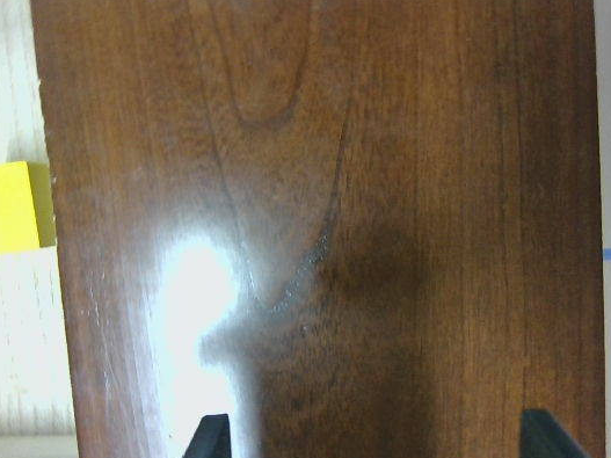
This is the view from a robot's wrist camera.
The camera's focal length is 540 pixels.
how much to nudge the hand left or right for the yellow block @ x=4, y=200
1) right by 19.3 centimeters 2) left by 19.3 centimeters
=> 2
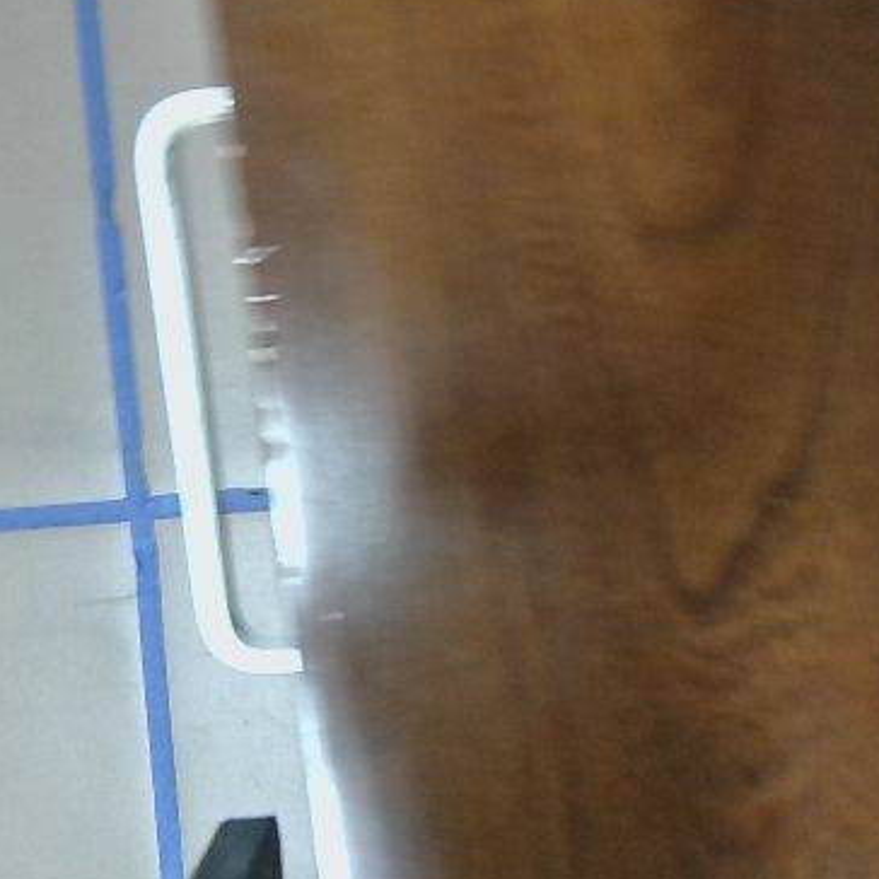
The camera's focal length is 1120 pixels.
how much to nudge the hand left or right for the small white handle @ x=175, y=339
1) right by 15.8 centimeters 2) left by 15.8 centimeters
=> 2
